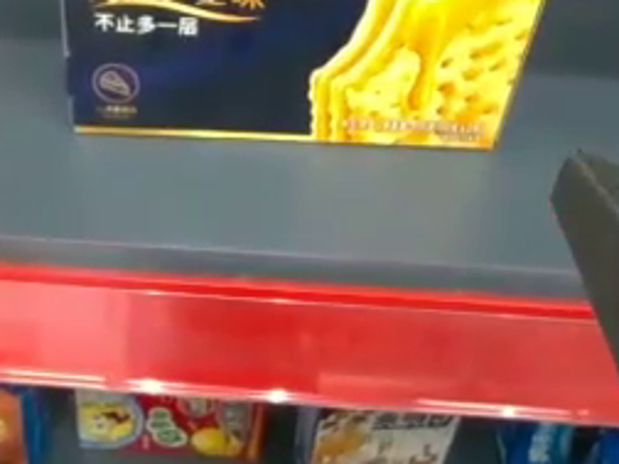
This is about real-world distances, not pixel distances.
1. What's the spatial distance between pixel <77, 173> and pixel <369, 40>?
~105mm
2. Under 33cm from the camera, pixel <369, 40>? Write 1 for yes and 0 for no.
1
